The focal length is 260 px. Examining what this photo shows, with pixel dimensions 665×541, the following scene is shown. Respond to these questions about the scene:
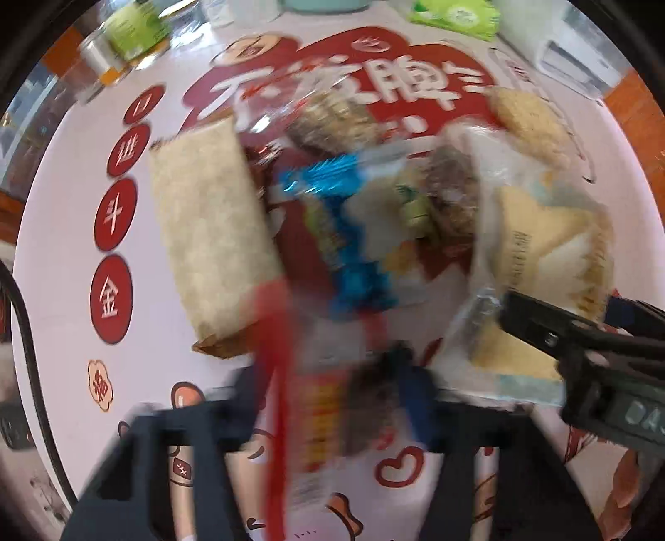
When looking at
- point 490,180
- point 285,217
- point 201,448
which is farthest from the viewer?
point 285,217

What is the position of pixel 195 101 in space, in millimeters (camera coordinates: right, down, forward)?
(-115, -152, 154)

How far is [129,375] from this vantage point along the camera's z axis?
0.120 meters

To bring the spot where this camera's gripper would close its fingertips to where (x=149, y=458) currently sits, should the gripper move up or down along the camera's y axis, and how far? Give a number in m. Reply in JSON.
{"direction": "down", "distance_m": 0.017}

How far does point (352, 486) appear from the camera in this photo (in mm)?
110

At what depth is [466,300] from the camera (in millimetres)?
123

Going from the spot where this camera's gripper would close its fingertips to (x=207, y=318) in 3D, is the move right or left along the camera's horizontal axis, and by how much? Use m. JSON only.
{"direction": "left", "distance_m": 0.057}

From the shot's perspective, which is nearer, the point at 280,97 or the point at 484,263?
the point at 484,263

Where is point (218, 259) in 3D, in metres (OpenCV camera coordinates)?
(-0.051, -0.010, 0.108)

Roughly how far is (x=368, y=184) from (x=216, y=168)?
0.076 meters

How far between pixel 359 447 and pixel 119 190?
9.63 inches

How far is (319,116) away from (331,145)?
0.019 metres

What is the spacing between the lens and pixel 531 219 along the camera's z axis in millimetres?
92

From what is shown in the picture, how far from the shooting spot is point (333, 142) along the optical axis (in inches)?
4.46

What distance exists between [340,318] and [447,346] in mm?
58

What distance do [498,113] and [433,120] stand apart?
0.068 m

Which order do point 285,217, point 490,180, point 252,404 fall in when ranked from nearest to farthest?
point 252,404 < point 490,180 < point 285,217

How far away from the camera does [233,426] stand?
67 millimetres

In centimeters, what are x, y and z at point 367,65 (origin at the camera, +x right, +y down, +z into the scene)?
(3.1, -18.2, 15.7)

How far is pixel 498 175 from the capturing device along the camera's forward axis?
10.0cm

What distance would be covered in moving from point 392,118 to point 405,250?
0.363ft

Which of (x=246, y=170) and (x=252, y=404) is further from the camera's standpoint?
(x=246, y=170)

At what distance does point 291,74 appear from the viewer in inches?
6.11

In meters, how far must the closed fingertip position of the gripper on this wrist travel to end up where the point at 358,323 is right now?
0.020

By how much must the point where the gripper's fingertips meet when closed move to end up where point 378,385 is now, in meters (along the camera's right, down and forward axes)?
(0.024, 0.017, -0.013)

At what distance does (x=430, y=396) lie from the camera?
76 millimetres

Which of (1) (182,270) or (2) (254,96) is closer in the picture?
(1) (182,270)
